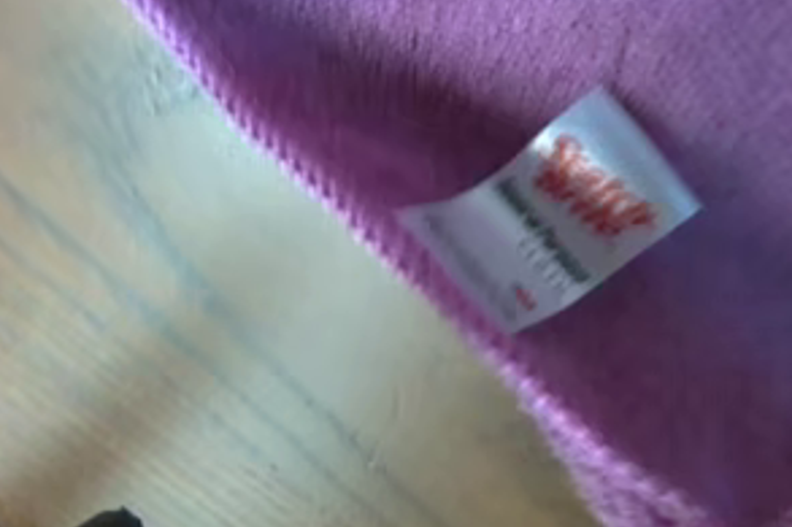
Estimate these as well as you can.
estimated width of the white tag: 2.0 cm
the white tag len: 3.1 cm
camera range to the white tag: 11.6 cm
